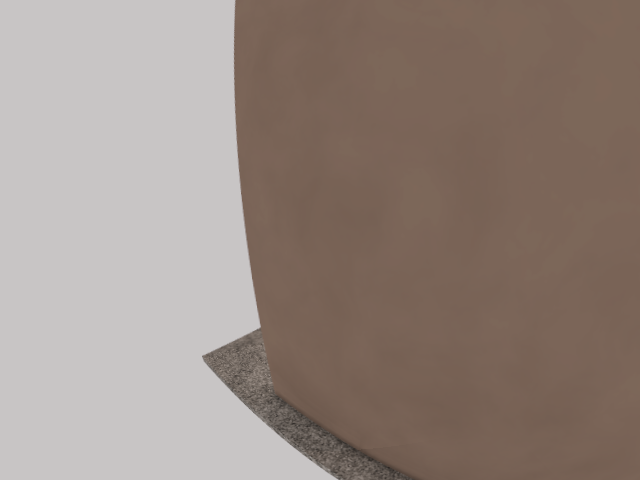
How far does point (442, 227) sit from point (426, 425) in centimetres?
59.0

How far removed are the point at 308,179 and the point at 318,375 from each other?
70.0 cm

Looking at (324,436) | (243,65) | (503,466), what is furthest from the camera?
(324,436)

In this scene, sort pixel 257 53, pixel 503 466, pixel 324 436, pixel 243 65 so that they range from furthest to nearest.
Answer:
pixel 324 436, pixel 243 65, pixel 257 53, pixel 503 466

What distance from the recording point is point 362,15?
0.469 meters

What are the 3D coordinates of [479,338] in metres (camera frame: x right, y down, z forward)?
(0.342, 0.211, 0.479)

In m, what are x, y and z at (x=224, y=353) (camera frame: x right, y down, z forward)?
(-0.625, 0.743, 1.576)

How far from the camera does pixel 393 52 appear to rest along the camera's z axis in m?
0.457

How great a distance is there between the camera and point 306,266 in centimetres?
80.8

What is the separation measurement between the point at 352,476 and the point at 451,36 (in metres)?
1.372

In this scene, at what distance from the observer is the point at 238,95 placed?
855 mm

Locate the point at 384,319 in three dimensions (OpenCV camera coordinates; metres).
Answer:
(0.164, 0.202, 0.649)

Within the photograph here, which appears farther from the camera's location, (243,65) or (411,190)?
(243,65)

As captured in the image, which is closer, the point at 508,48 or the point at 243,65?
the point at 508,48

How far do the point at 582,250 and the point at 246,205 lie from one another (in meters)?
0.990

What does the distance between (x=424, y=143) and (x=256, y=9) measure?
2.593 ft

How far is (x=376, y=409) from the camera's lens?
747 millimetres

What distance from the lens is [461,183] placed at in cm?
44.8

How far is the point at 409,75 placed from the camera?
17.84 inches

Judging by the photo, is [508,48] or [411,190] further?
[411,190]

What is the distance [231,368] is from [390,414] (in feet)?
3.521

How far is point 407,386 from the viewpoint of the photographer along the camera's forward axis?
0.641 metres

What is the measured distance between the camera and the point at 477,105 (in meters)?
0.384
